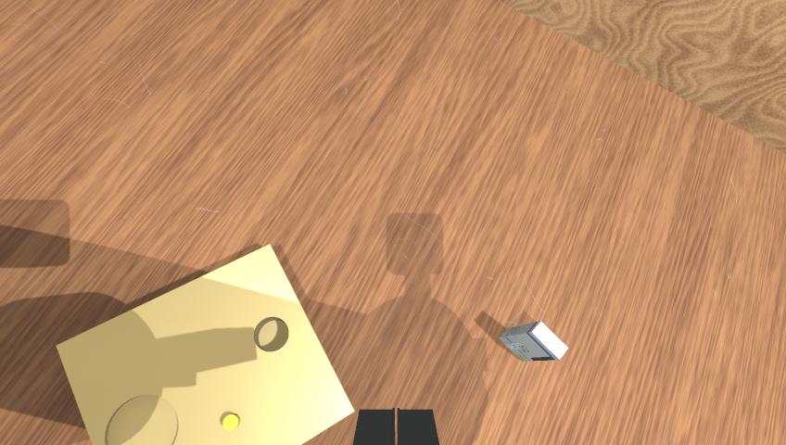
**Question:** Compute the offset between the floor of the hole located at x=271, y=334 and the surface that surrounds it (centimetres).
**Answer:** 2.2 cm

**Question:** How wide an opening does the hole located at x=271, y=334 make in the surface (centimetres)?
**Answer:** 2.3 cm

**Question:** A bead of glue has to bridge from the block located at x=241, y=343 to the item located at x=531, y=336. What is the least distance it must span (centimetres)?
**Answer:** 12.4 cm

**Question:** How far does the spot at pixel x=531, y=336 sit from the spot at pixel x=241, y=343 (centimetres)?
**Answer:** 19.4 cm

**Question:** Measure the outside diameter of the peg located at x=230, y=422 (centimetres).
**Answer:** 0.9 cm

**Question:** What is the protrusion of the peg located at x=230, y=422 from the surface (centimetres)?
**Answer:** 0.7 cm

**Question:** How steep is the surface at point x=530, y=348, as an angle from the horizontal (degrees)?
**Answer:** 90°

